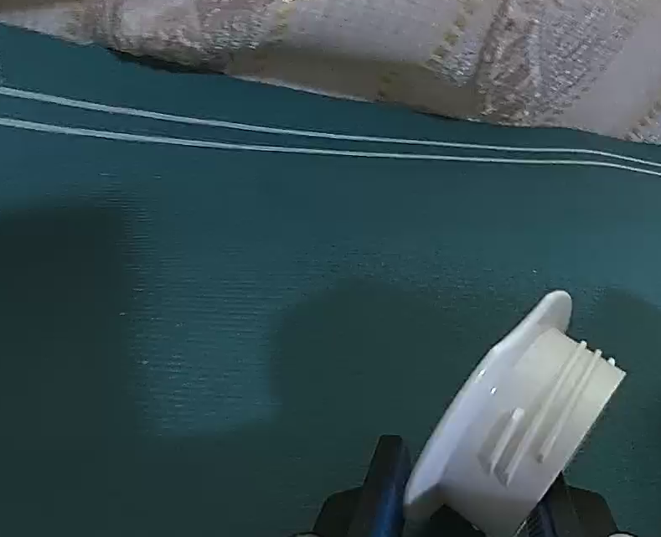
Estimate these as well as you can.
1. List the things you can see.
White plastic cap-like piece, black gripper fingers, dark green surface with two pale lines, shiny patterned cloth.
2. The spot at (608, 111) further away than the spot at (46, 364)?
yes
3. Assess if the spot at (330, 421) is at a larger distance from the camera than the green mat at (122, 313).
no
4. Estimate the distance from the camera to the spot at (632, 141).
The depth is 11.4 in.
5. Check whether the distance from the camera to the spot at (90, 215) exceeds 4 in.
yes
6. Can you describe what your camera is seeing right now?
I see a white plastic cap-like piece with ridges on its side between my black gripper fingers, over a dark green surface with two pale lines and a shiny patterned cloth along the top.
